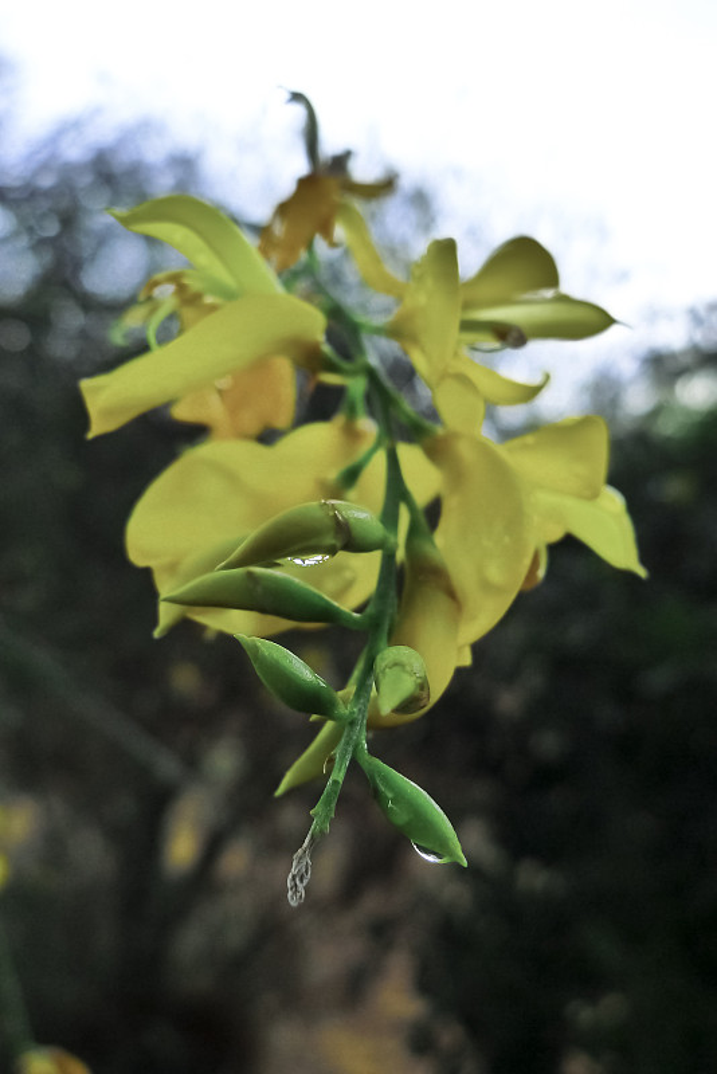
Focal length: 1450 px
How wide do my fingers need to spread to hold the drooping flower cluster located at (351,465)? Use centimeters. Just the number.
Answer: 4.0
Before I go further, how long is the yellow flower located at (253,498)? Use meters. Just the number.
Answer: 0.024
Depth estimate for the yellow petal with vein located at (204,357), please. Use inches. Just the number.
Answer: 4.4
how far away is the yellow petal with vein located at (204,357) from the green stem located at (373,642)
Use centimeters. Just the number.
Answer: 2.7
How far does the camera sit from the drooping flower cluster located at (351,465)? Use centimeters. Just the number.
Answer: 12.0
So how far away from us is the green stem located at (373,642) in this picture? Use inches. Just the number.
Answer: 3.9
